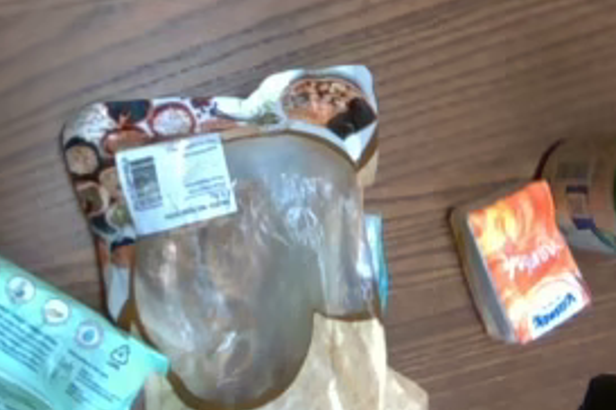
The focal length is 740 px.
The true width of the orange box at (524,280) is 5.6 centimeters.
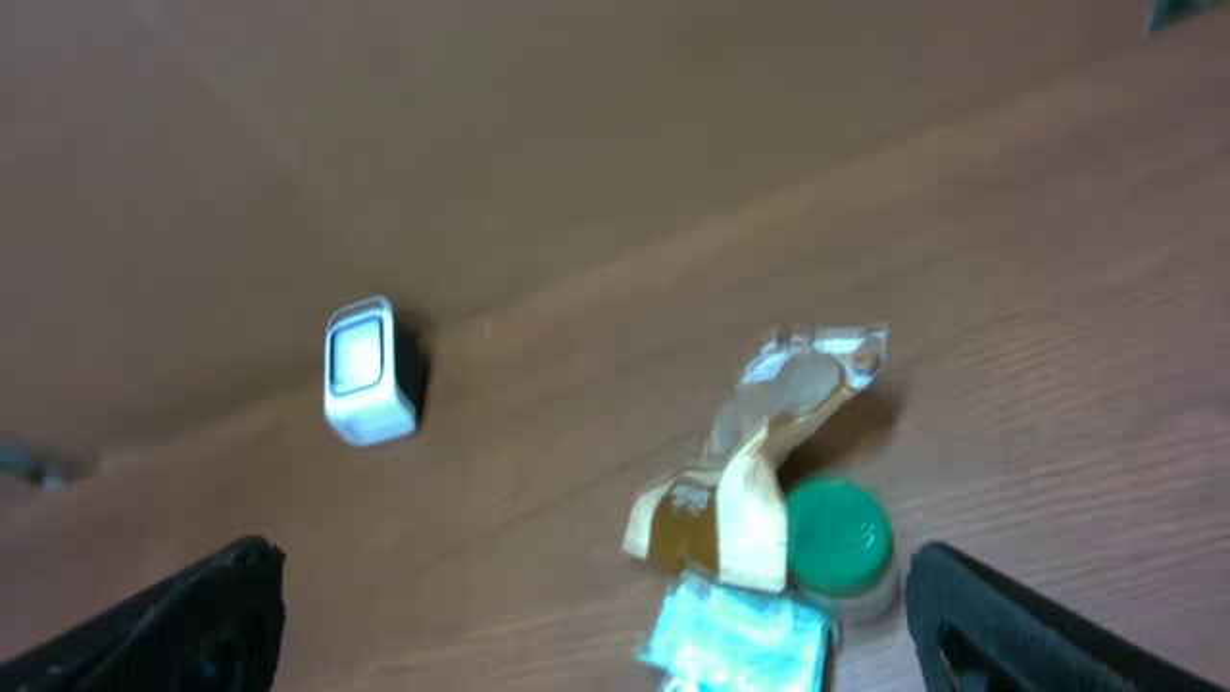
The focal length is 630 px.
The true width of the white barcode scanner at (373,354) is 10.5 centimeters.
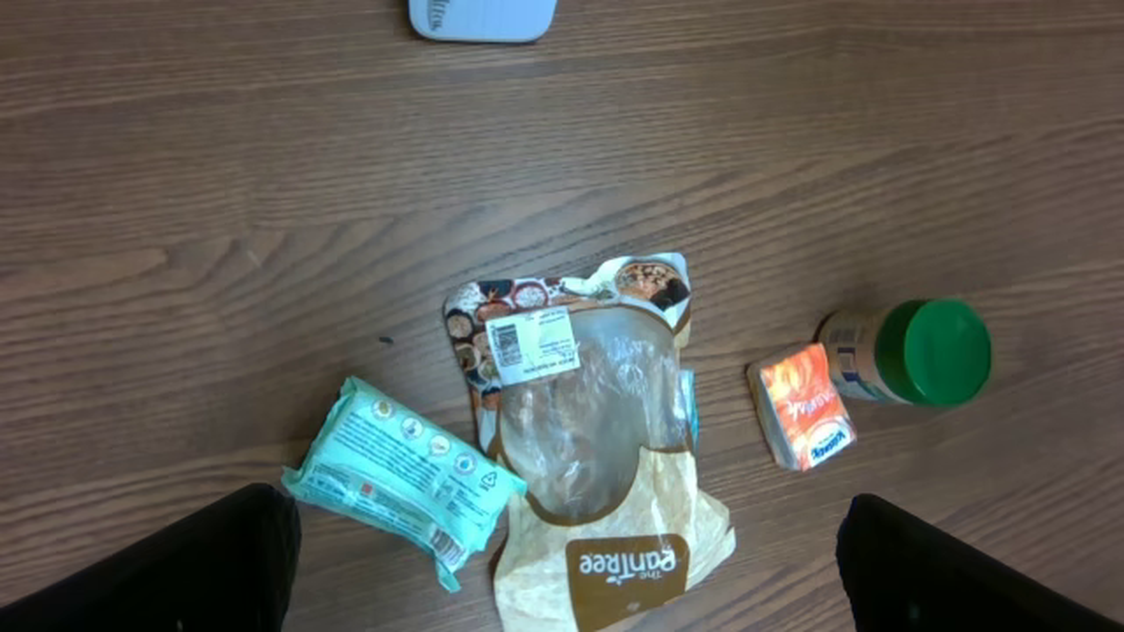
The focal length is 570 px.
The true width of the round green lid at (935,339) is 7.2 centimeters.
